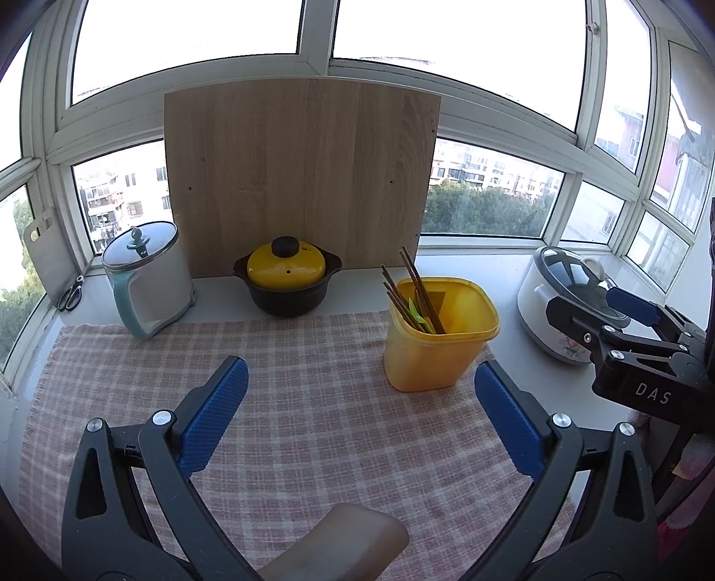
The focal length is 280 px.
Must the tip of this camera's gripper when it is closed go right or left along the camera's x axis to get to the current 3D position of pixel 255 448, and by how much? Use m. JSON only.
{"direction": "left", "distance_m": 0.133}

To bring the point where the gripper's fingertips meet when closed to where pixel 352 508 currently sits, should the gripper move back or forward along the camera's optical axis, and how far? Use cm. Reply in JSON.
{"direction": "forward", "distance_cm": 11.0}

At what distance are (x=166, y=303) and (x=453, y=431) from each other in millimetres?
518

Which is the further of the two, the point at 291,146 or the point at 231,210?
the point at 231,210

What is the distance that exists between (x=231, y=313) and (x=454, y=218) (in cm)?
64.1

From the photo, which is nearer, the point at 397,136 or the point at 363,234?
the point at 397,136

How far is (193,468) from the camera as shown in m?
0.059

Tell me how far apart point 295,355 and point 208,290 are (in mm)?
262

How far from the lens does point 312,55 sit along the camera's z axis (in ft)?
1.266

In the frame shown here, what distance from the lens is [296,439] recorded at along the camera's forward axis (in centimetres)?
31.4

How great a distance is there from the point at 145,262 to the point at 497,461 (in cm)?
61.4

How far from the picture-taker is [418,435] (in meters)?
0.333

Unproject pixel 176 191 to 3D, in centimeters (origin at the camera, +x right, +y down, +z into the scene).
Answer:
(-36.1, -18.3, 44.1)

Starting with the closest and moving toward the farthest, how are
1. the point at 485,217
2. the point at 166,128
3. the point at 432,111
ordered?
the point at 166,128 → the point at 432,111 → the point at 485,217

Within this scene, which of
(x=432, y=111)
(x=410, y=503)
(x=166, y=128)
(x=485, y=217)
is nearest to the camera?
(x=410, y=503)

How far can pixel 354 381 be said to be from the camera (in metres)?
0.400

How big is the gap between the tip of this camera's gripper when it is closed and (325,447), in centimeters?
25.6

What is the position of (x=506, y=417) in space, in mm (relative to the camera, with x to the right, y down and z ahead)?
(48, 44, 73)

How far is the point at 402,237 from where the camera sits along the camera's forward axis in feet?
2.067

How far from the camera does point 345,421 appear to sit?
1.131 ft

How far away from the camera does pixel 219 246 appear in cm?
53.1

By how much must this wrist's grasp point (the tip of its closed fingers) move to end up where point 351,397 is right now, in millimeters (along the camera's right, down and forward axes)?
(-9, 131, 247)

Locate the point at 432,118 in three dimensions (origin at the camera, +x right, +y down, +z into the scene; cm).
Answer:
(15.4, -34.0, 48.4)

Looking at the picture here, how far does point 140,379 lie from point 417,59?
84.7 centimetres

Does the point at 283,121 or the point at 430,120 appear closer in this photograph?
the point at 283,121

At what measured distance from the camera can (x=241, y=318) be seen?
0.478m

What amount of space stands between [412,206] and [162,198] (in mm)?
602
